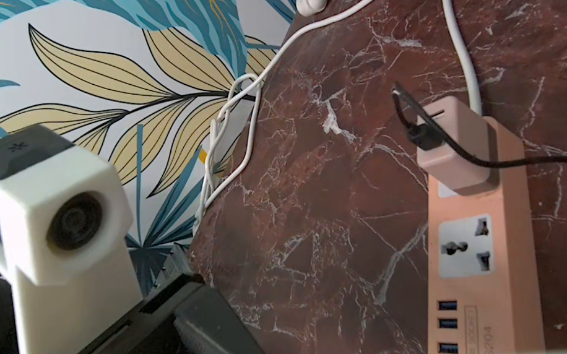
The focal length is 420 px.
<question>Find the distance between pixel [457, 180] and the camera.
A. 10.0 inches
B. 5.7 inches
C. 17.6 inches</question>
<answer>A. 10.0 inches</answer>
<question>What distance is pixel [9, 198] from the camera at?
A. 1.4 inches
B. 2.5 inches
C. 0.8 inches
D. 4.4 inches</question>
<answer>D. 4.4 inches</answer>
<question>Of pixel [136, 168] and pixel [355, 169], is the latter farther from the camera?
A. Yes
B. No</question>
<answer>B. No</answer>
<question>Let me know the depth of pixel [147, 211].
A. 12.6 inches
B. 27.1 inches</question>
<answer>B. 27.1 inches</answer>
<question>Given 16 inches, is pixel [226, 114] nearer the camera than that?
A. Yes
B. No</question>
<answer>B. No</answer>
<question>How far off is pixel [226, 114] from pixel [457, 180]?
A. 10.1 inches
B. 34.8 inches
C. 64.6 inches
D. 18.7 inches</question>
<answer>D. 18.7 inches</answer>
